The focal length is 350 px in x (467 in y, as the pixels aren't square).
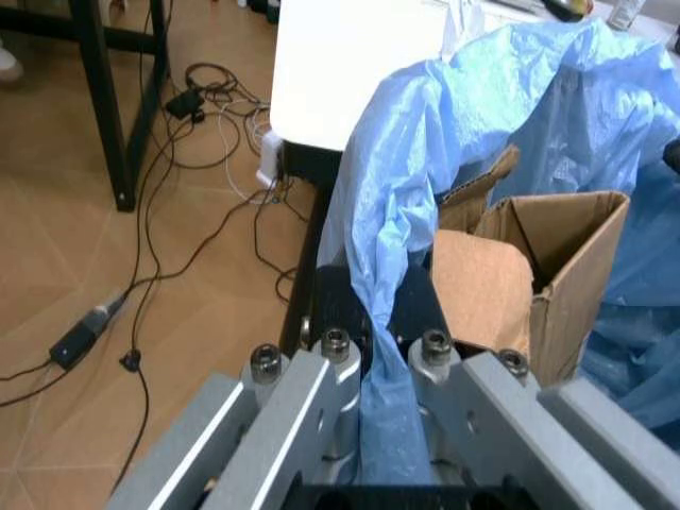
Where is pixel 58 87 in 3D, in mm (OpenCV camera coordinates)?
(-1190, -548, 1450)

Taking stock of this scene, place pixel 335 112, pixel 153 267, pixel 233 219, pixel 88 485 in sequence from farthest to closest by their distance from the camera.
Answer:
pixel 233 219 → pixel 153 267 → pixel 88 485 → pixel 335 112

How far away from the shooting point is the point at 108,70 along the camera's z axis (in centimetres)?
96.6

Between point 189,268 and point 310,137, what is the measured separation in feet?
2.941

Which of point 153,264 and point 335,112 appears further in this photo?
point 153,264

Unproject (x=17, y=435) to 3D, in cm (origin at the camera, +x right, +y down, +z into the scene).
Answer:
(-76.2, 31.4, 81.2)

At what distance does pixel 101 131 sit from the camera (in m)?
1.021

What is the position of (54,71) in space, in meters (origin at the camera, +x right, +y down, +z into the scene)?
(-1.247, -0.618, 1.497)

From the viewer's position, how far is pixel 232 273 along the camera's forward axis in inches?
45.64

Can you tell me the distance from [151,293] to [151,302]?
0.024 meters

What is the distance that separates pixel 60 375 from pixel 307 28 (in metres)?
0.926

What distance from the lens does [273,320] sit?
110.5cm

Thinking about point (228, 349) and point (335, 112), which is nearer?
point (335, 112)

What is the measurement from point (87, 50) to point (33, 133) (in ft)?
2.087

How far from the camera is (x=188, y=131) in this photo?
1474 millimetres

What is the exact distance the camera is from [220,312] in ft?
3.537

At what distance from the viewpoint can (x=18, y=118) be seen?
51.81 inches

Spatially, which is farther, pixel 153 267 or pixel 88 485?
pixel 153 267

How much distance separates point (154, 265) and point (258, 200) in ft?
1.367

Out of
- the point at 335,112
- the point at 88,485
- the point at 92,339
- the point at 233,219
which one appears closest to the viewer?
the point at 335,112

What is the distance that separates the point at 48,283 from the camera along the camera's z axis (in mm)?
1013

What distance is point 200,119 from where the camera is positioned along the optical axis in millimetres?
1528

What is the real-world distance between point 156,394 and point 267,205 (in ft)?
2.110
